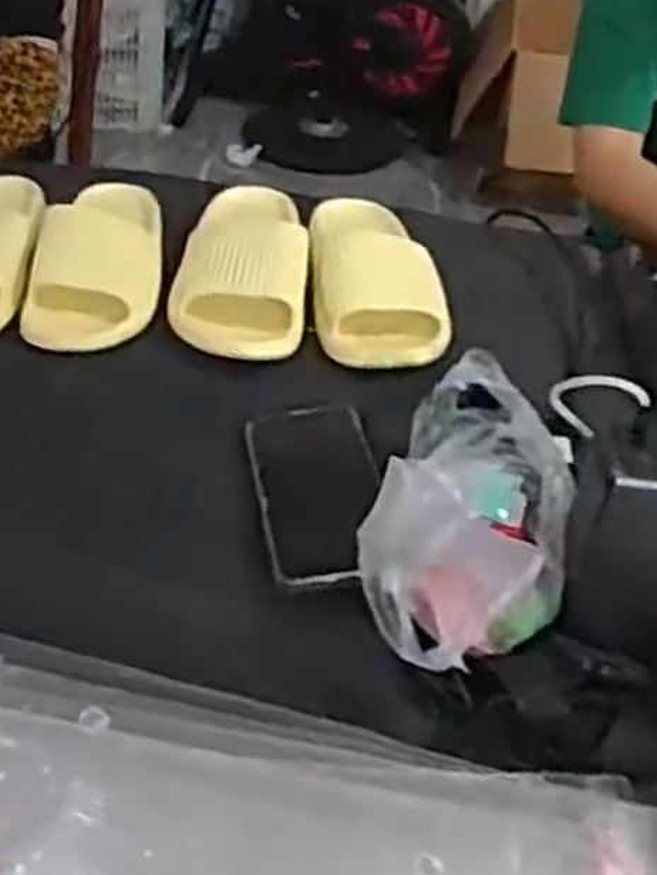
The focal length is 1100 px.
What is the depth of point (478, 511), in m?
0.58
